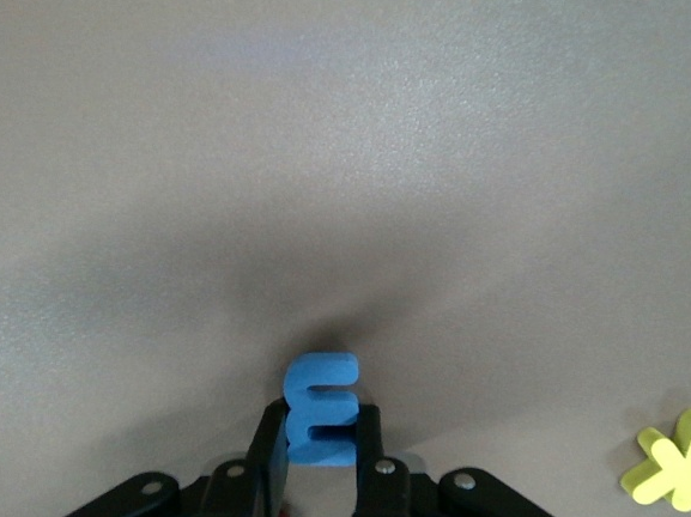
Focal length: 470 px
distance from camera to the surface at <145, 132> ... 141 mm
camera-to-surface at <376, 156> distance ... 142 mm
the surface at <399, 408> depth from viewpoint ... 154 mm
